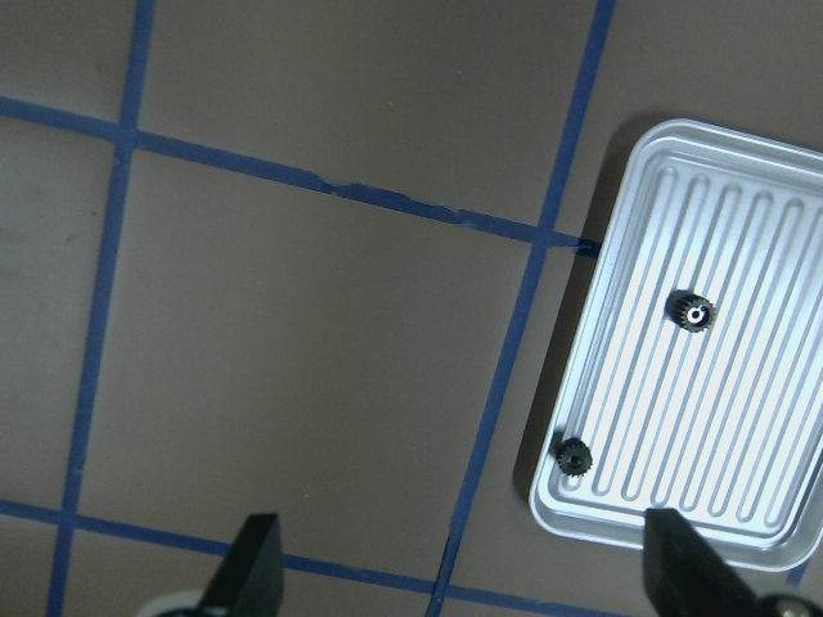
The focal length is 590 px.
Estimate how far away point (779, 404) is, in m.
0.37
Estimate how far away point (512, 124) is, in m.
0.33
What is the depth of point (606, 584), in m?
0.40
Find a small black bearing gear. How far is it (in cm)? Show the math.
Pixel: (572, 455)
Edge pixels: (566, 441), (582, 474)
Size in pixels = √((582 - 566)² + (474 - 441)²) = 37 px
Real size ≈ 2.2 cm
Distance = focal length · real size / size in pixels = 590 · 2.2 / 37 = 35.1 cm
